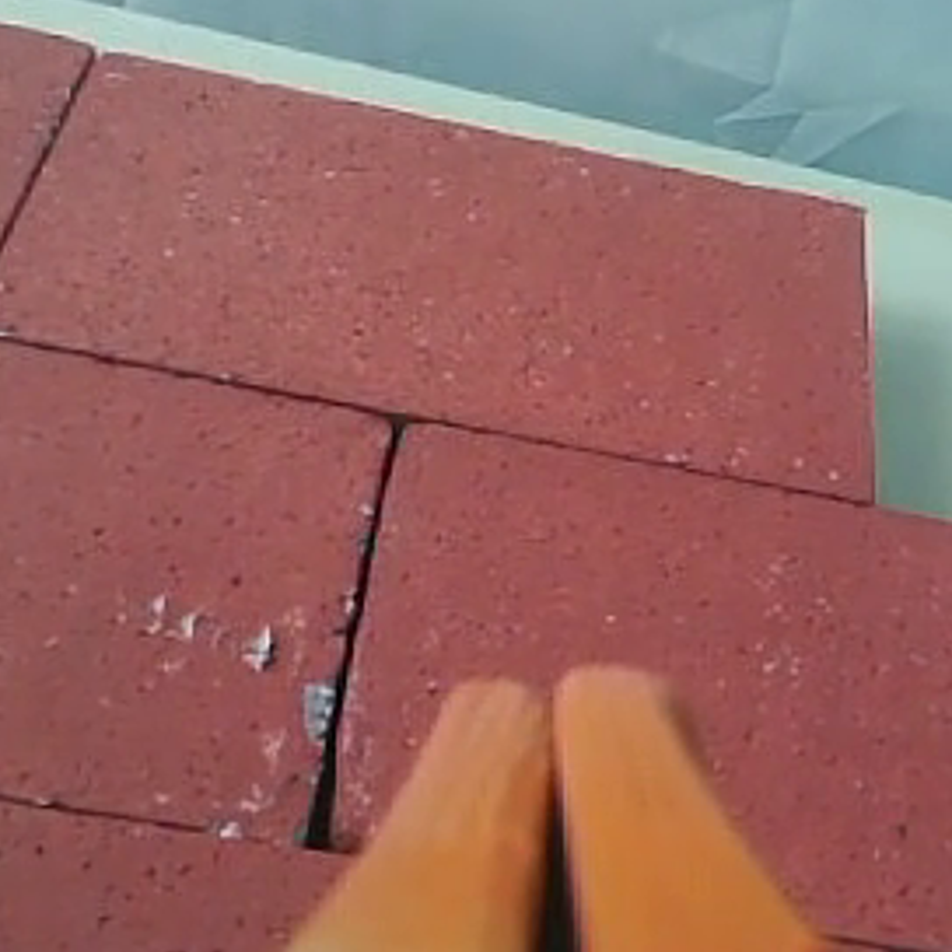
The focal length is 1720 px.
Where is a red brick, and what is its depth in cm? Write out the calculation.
Pixel: (236, 229)
Opposite edges: (41, 189), (870, 360)
Span in the image = √((870 − 41)² + (360 − 189)²) = 846 px
Physical span ≈ 23.5 cm
Depth = focal length × physical span ÷ span in the image = 1720 × 23.5 ÷ 846 = 47.8 cm
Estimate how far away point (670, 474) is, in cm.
44.7
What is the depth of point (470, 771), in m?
0.10
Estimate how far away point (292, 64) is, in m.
0.63
